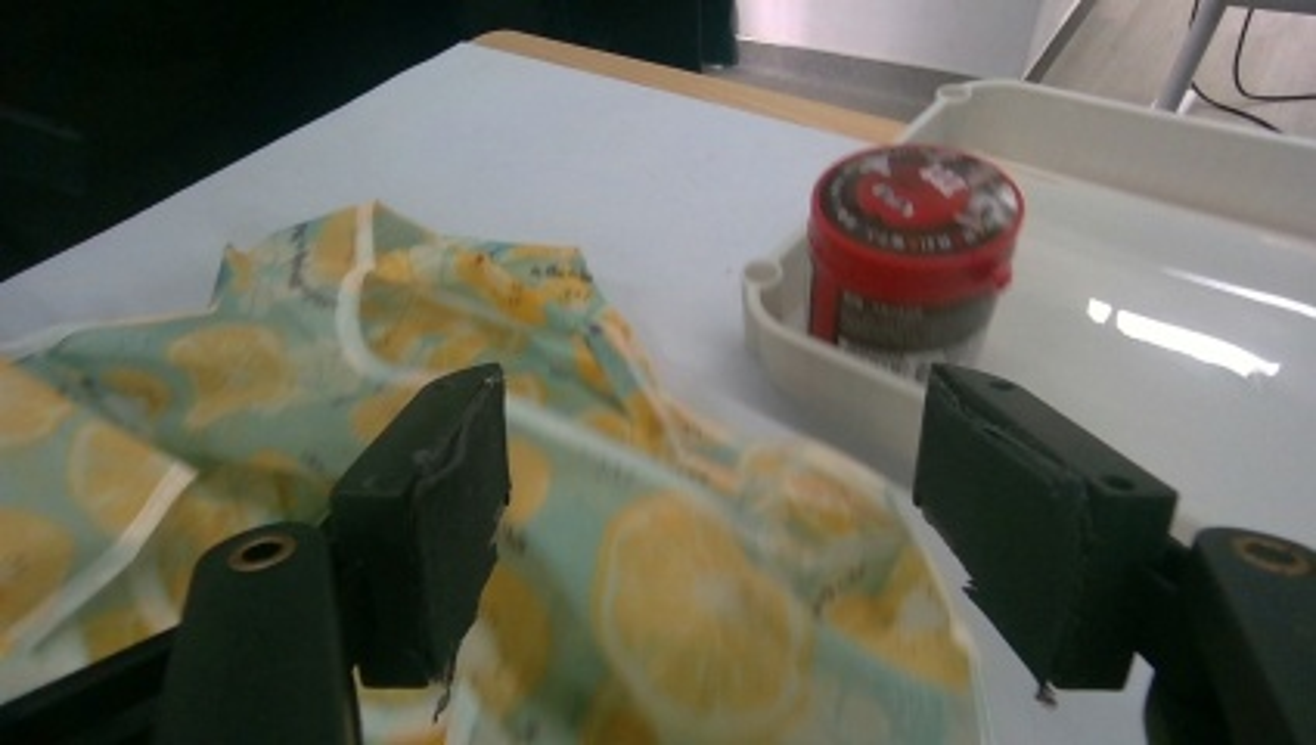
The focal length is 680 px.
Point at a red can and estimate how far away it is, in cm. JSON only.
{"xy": [917, 215], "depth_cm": 20.3}
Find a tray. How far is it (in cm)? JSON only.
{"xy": [1153, 330], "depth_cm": 26.1}
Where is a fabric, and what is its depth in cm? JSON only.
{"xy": [606, 656], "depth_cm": 17.3}
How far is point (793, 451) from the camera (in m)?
0.213
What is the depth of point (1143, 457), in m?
0.226
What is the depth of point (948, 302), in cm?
20.2
